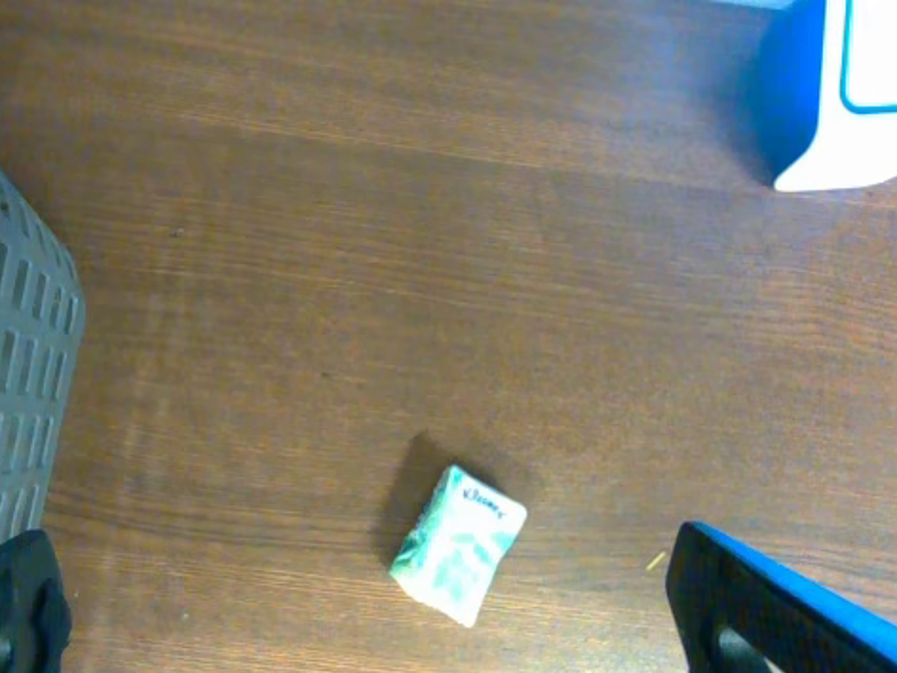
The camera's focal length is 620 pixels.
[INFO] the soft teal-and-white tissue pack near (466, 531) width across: 4.9 cm
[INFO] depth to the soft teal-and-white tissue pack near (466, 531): 35.6 cm
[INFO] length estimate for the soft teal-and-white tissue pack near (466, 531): 7.7 cm
